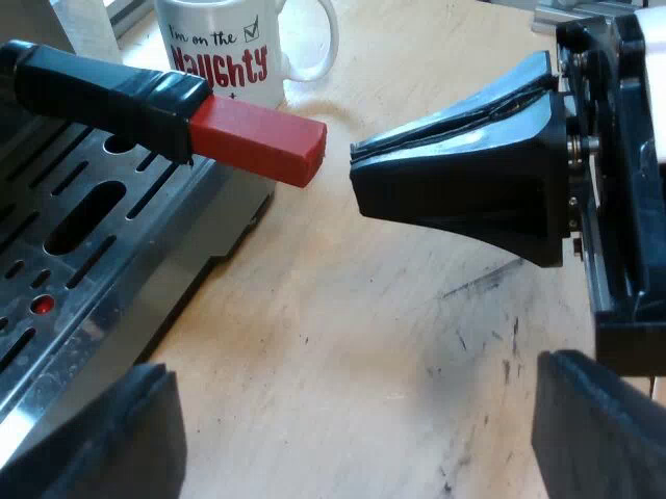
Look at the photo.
The red block at pixel (x=260, y=140) — how long is it (millimetres)? Roughly is fine. Digits only.
48
Taking depth into account, what's the distance between the white mug at pixel (x=224, y=47) and the wooden table at pixel (x=343, y=343) (millimetres)? Roughly is fine. Digits only.
215
Width of the red block at pixel (x=260, y=140) please. Use millimetres. Roughly is fine. Digits only.
23
distance from camera to the red block at pixel (x=260, y=140) (millimetres)? Roughly is fine. Digits only.
219
